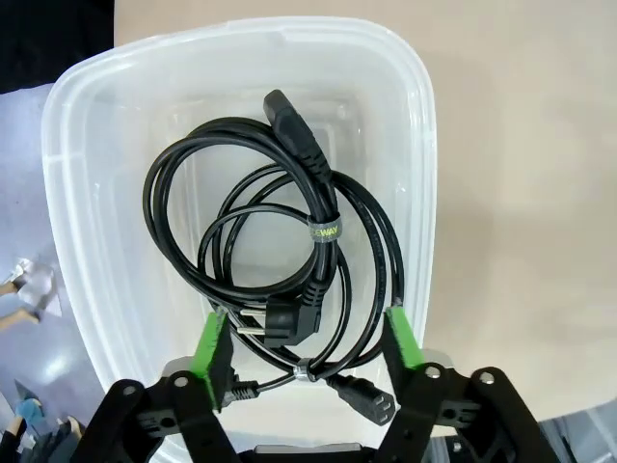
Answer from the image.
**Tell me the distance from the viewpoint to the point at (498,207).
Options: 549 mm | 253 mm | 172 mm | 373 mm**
253 mm

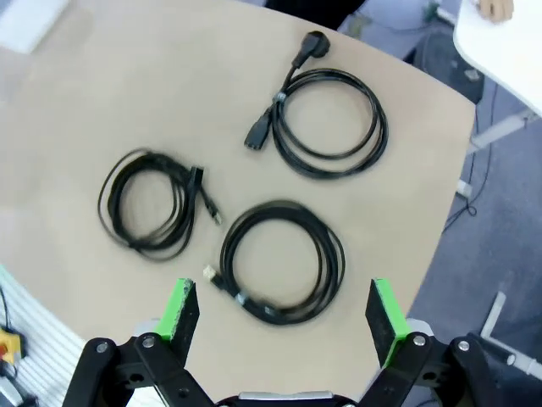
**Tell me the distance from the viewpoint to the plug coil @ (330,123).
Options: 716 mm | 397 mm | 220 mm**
397 mm

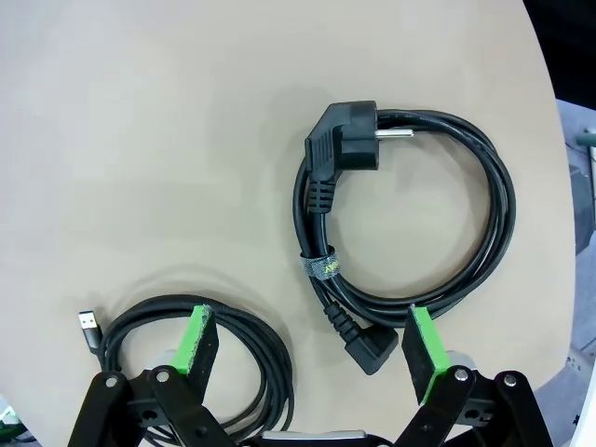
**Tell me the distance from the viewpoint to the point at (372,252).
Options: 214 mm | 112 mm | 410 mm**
214 mm

